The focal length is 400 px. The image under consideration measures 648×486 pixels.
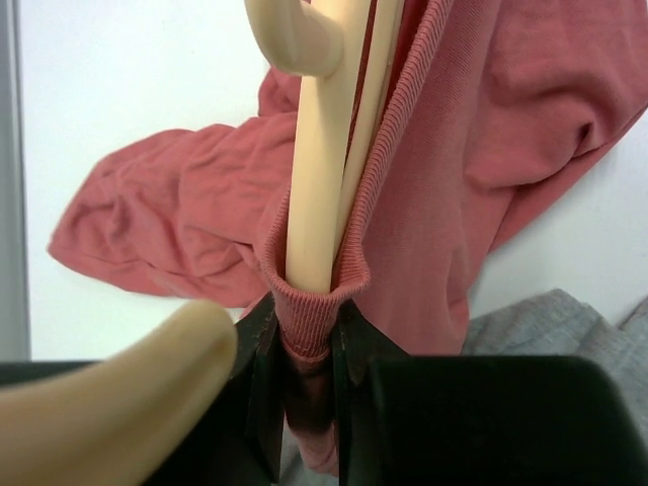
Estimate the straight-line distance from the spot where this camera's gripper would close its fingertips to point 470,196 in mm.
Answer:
111

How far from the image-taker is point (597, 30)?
185mm

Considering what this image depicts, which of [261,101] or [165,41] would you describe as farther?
[165,41]

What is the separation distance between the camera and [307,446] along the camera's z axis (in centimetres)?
11.8

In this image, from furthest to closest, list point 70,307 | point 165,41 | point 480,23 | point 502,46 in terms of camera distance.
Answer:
1. point 70,307
2. point 165,41
3. point 502,46
4. point 480,23

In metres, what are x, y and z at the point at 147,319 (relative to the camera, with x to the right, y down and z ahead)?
(-0.160, 0.067, 0.350)

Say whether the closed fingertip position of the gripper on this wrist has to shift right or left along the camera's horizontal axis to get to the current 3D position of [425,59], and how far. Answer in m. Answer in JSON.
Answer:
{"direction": "right", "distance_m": 0.037}

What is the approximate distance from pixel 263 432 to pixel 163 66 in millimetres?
322

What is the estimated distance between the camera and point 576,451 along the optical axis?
0.095 feet

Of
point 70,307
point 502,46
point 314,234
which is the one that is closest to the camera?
point 314,234

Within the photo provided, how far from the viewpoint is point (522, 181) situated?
20.8 cm

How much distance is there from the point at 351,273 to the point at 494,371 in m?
0.07

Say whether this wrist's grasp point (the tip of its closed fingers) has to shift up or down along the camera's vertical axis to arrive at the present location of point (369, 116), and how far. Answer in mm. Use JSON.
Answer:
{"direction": "up", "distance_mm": 55}

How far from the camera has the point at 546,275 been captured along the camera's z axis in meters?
0.24

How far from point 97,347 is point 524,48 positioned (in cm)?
41.4

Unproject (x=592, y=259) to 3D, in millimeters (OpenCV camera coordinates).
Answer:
(153, 9, 228)

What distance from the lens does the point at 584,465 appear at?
0.094 feet

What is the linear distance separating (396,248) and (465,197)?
0.06m

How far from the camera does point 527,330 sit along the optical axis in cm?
23.2

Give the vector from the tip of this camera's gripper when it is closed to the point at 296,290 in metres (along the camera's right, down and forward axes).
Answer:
(-0.001, -0.007, -0.052)

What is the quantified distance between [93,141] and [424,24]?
0.33 metres

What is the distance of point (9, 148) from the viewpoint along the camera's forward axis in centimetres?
40.9

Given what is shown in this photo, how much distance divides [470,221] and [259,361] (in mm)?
166

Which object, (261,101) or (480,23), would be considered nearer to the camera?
(480,23)

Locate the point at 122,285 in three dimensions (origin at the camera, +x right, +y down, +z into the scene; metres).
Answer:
(-0.178, 0.036, 0.341)

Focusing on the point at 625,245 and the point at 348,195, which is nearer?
the point at 348,195

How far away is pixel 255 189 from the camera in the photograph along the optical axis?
25.1cm
